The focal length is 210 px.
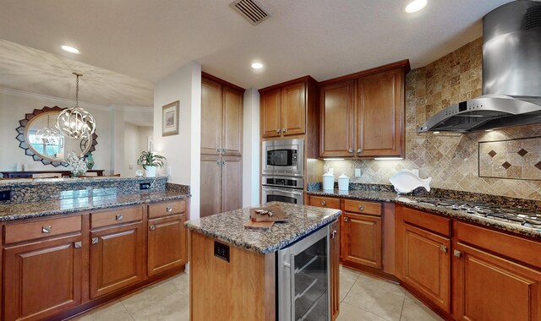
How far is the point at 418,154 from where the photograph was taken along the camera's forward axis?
2.61m

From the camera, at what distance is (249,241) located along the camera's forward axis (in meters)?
1.01

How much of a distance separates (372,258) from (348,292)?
0.50 m

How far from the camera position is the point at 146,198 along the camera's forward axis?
2260 mm

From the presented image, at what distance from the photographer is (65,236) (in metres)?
1.71

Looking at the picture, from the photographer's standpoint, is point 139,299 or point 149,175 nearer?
point 139,299

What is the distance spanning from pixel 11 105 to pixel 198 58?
480 cm

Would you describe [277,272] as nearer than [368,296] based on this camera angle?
Yes

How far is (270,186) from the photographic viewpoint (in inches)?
129

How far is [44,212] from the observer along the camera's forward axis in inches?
63.1

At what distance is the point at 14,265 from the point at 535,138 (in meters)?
3.99

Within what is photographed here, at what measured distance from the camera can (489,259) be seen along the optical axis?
1416 mm

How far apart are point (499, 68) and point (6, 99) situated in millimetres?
7502

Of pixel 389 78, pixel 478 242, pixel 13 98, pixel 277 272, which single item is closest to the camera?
pixel 277 272

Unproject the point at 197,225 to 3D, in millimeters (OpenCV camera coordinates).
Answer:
(-423, 379, 1233)

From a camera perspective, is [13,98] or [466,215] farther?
[13,98]

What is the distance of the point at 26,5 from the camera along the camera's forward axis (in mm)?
1620

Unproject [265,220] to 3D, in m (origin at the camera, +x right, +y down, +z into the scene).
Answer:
(-0.03, 0.36, 1.30)

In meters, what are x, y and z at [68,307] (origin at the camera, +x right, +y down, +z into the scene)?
(-1.64, 1.19, 1.72)

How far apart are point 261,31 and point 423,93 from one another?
2.08m

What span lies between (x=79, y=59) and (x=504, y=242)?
4.19 m

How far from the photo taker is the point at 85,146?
5.21 m

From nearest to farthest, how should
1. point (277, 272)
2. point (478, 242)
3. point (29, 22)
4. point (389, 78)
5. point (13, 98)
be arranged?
1. point (277, 272)
2. point (478, 242)
3. point (29, 22)
4. point (389, 78)
5. point (13, 98)
